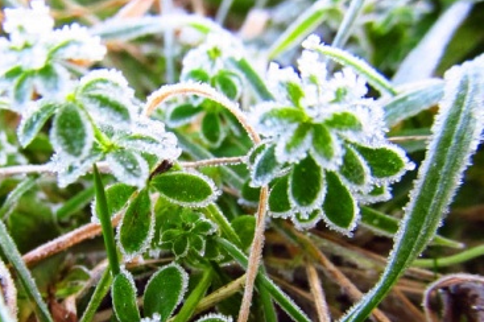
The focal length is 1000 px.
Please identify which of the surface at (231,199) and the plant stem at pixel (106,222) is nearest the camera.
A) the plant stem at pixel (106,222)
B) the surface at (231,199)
A
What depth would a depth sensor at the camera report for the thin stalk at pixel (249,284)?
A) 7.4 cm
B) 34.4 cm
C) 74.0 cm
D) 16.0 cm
D
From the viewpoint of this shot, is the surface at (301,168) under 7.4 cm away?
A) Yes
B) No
B
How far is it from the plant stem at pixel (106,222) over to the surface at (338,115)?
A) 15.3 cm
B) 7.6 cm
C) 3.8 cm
C
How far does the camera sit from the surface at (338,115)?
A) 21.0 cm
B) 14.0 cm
B
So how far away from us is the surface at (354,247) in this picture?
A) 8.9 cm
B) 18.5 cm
B
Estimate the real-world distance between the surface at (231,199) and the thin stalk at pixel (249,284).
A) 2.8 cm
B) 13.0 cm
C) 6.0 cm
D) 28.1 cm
A
